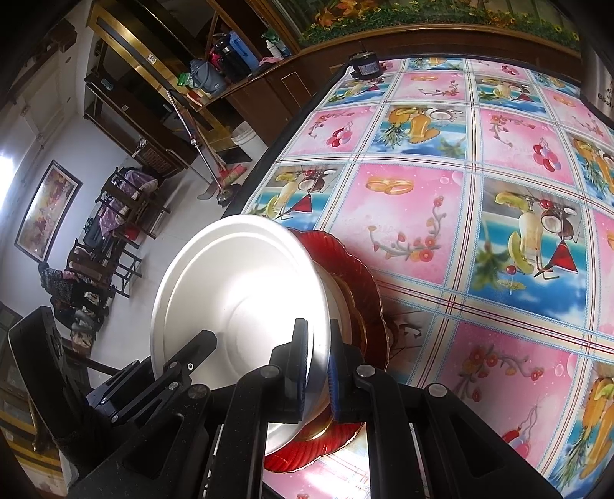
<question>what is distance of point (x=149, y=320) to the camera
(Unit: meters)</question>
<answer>1.811 m</answer>
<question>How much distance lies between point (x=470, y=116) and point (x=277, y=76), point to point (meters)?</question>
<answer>1.309 m</answer>
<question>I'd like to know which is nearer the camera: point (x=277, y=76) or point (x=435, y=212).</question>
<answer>point (x=435, y=212)</answer>
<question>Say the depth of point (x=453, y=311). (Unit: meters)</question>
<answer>0.156 m</answer>
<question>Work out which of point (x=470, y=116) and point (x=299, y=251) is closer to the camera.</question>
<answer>point (x=299, y=251)</answer>
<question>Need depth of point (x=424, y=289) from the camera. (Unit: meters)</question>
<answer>0.175 m</answer>
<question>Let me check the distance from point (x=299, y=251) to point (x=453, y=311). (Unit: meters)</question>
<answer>0.129 m</answer>
